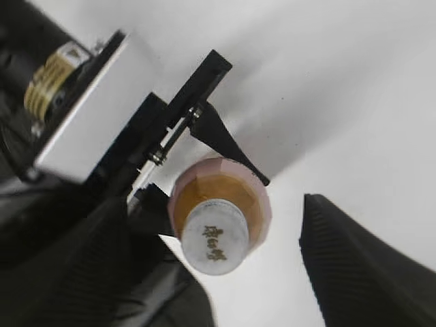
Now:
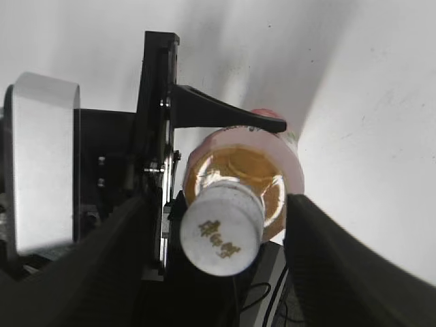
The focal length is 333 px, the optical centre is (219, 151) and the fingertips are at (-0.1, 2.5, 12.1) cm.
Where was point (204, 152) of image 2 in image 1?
[213, 171]
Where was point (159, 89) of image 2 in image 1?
[194, 98]
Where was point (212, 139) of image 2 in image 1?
[221, 164]
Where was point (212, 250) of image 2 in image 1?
[205, 249]
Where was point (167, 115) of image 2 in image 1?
[188, 121]
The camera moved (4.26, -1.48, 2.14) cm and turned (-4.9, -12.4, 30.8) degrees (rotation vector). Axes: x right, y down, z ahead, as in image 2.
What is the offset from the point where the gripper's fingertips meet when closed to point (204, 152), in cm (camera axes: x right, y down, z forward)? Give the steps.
In image 1: (213, 171)
Lens distortion: small
With the camera's turn undone = (213, 171) rotated by (4.9, 12.4, -30.8) degrees = (286, 125)
Parallax in x = 286 - 204 = 82 px
Pixels from centre = 286 - 219 = 67 px
Depth = (focal length · move right - pixels from centre · move ahead) / parallax = (333 · 4.26 - 67 · 2.14) / 82 = (1418.58 - 143.38) / 82 = 1275.2 / 82 = 15.6 cm
Right of the camera = (x - centre x) · depth / focal length = (204 - 219) · 15.6 / 333 = -0.7 cm
Down from the camera = (y - centre y) · depth / focal length = (152 - 151) · 15.6 / 333 = 0.0 cm
Offset = (right, down, depth) - fingertips = (-0.7, 0.0, 15.6) - (-0.1, 2.5, 12.1) = (-0.6, -2.5, 3.5) cm
Between the fingers? no
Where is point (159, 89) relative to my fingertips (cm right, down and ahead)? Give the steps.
In image 1: (194, 98)
Lens distortion: small
With the camera's turn undone = (194, 98) rotated by (4.9, 12.4, -30.8) degrees = (231, 71)
Parallax in x = 231 - 159 = 72 px
Pixels from centre = 231 - 219 = 12 px
Depth = (focal length · move right - pixels from centre · move ahead) / parallax = (333 · 4.26 - 12 · 2.14) / 72 = (1418.58 - 25.68) / 72 = 1392.9 / 72 = 19.3 cm
Right of the camera = (x - centre x) · depth / focal length = (159 - 219) · 19.3 / 333 = -3.5 cm
Down from the camera = (y - centre y) · depth / focal length = (89 - 151) · 19.3 / 333 = -3.6 cm
Offset = (right, down, depth) - fingertips = (-3.5, -3.6, 19.3) - (-0.1, 2.5, 12.1) = (-3.4, -6.1, 7.2) cm
Between the fingers? no
